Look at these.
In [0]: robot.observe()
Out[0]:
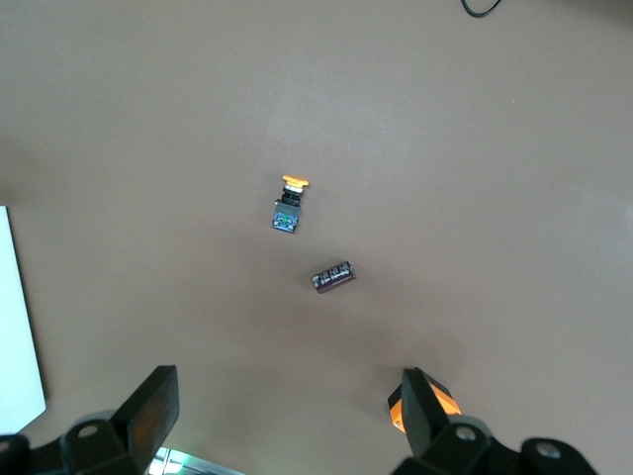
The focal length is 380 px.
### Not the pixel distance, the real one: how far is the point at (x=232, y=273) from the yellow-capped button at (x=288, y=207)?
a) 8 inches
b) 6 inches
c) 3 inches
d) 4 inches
b) 6 inches

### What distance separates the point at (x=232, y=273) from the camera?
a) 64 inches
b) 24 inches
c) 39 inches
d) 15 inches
b) 24 inches

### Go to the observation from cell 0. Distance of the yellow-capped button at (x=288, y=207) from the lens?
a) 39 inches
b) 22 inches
b) 22 inches

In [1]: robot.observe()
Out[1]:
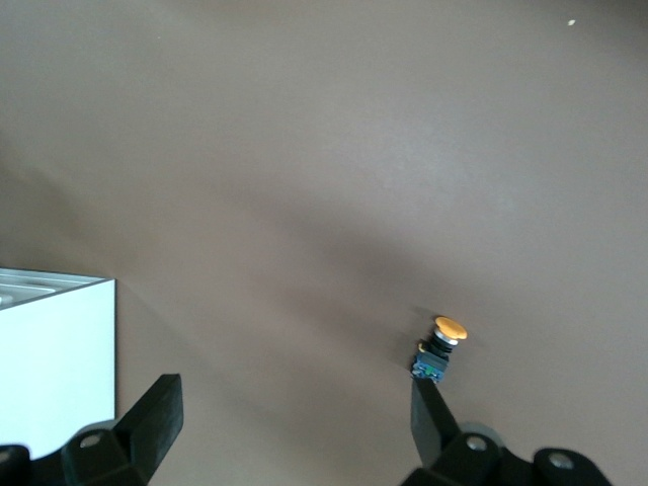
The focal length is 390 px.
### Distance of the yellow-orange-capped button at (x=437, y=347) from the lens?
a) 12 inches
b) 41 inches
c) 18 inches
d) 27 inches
c) 18 inches

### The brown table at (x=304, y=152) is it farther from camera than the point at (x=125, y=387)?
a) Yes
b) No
b) No

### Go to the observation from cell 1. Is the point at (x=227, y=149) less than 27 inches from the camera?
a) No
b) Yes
b) Yes

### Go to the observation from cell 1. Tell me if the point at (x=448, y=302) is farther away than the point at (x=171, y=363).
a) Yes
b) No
b) No

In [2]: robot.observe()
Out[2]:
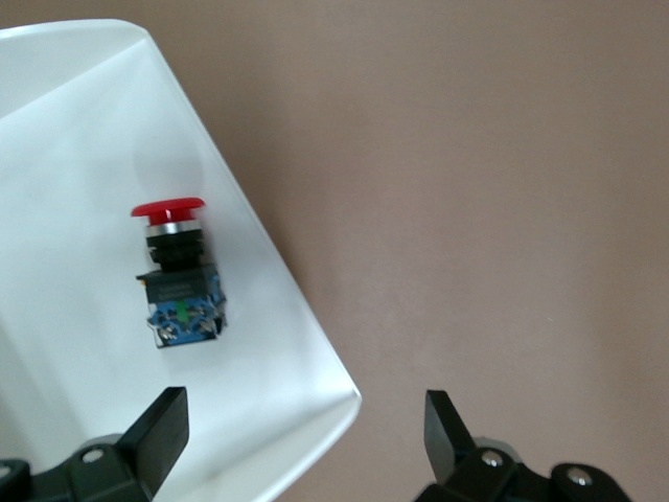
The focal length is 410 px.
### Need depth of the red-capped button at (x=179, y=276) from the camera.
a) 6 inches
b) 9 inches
b) 9 inches

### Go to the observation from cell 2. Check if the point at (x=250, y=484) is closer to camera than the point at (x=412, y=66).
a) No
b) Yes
b) Yes

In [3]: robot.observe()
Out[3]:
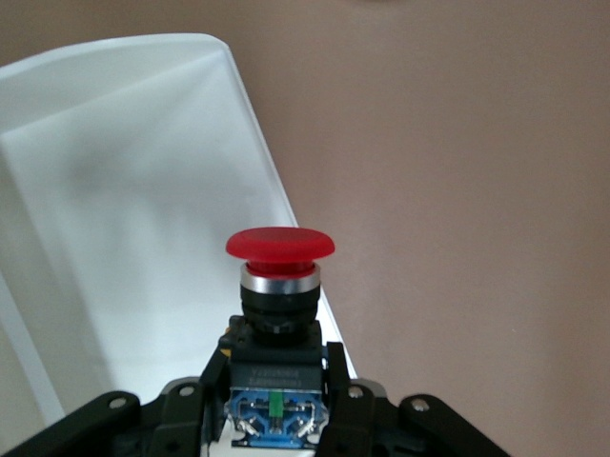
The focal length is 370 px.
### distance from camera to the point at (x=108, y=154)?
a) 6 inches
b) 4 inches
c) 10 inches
c) 10 inches

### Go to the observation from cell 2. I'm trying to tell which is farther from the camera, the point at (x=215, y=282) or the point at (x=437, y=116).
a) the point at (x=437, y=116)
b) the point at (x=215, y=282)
a) the point at (x=437, y=116)

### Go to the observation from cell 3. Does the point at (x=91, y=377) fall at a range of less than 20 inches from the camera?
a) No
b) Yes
b) Yes

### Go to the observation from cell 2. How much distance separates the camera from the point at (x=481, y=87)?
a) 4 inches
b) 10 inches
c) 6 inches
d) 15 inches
d) 15 inches

